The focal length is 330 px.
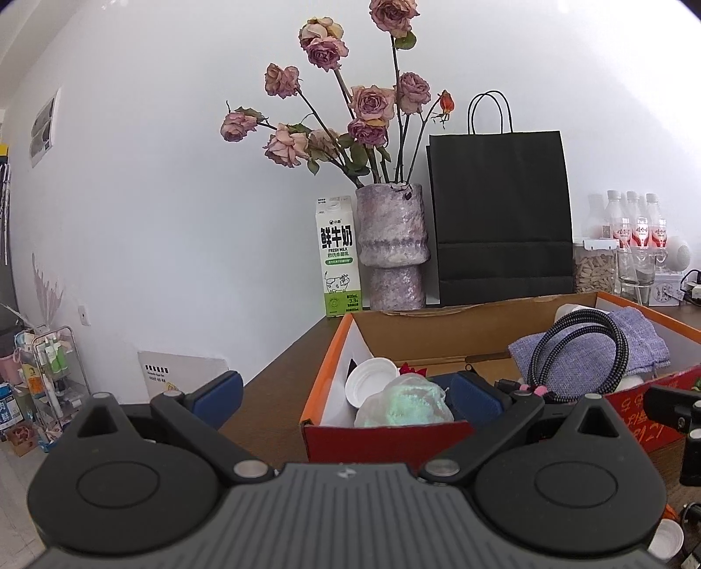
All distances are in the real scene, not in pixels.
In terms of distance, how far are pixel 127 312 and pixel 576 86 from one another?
4.845ft

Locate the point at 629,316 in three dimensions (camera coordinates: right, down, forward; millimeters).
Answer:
(264, 22, 222)

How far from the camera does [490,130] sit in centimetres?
55.7

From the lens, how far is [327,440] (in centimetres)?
15.2

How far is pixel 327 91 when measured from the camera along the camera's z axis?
0.644 metres

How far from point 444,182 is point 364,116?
0.184 m

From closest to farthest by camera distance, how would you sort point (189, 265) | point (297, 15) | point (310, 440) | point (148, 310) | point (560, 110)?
point (310, 440), point (560, 110), point (297, 15), point (189, 265), point (148, 310)

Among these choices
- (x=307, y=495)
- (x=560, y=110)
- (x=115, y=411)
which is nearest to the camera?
(x=307, y=495)

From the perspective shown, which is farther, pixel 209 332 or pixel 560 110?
pixel 209 332

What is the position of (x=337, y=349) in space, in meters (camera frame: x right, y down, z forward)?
(-0.009, 0.046, 0.264)

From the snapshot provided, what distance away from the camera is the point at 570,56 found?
0.467 meters

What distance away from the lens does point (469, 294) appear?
54.9 cm

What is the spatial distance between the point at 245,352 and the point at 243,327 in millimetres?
72

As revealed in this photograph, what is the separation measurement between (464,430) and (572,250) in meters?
0.496

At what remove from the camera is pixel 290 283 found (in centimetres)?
76.8

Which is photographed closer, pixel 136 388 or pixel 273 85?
pixel 273 85

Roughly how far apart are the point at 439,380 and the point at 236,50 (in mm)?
915

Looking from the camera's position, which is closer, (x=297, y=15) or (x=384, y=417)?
(x=384, y=417)

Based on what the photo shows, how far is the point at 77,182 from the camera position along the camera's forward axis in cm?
93.9

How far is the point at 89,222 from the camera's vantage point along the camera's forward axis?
0.951m

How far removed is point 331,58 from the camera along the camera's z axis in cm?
40.4

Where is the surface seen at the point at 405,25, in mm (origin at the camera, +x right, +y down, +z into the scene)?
(81, -380, 345)

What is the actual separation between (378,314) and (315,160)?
310mm
